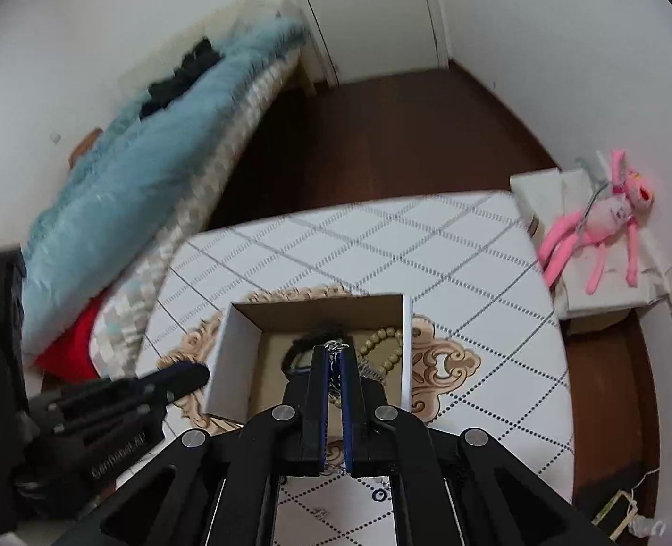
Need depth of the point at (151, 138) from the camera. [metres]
about 0.531 m
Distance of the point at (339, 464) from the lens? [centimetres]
about 23.1 cm
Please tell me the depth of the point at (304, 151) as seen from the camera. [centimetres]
about 138.5 cm
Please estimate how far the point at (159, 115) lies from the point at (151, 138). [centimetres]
about 77.2 cm
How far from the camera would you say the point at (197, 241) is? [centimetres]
about 48.4 cm
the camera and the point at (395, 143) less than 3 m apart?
yep
